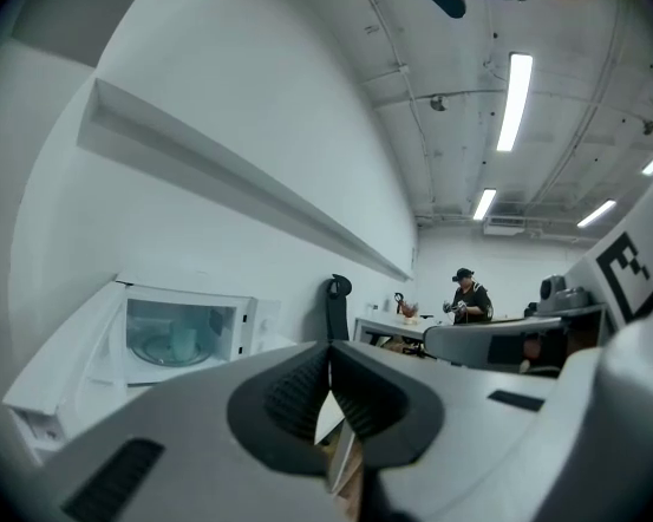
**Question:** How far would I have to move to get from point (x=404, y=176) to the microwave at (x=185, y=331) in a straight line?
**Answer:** ~128.2 inches

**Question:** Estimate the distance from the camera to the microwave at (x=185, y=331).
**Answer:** Its depth is about 14.9 inches.

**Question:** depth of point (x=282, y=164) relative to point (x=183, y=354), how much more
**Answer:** Around 12.8 inches, I think.

